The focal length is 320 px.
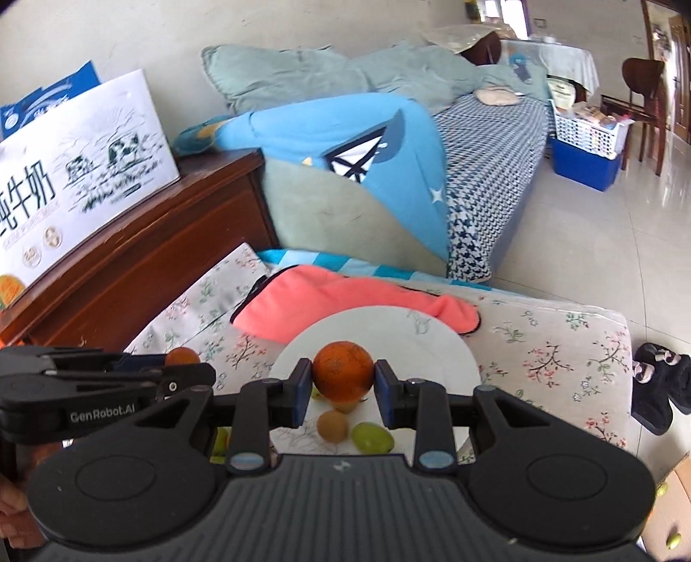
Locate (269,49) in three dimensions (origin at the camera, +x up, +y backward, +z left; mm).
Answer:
(727, -752, 215)

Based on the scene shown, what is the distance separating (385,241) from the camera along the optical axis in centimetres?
45.5

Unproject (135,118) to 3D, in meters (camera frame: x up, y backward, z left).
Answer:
(0.259, -0.360, 0.308)

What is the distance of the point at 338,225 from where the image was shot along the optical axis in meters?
0.495

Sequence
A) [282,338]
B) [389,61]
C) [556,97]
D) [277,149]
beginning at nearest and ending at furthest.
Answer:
[282,338] < [277,149] < [389,61] < [556,97]

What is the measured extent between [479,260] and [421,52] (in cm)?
123.1

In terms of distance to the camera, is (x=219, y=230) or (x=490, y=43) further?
(x=490, y=43)

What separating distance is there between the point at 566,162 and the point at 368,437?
1.740 m

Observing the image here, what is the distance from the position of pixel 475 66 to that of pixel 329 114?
5.433 feet

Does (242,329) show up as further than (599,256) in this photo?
No

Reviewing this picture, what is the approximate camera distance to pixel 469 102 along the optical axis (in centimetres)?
124.7

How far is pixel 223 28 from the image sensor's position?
2.216 feet

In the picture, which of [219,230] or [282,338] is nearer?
[282,338]

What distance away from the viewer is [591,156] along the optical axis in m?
1.115

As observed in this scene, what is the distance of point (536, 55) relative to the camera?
1.420 meters

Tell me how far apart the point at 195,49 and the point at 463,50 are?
1464 millimetres

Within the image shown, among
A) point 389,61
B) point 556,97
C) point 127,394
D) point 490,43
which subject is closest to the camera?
point 127,394

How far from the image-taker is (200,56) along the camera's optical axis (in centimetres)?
60.3

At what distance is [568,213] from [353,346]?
1391mm

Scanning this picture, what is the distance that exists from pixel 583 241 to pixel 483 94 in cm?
83.9

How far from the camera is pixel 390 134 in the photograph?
348 millimetres

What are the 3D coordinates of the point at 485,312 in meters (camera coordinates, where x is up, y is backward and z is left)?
(-0.026, -0.353, -0.171)

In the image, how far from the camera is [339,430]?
0.251m
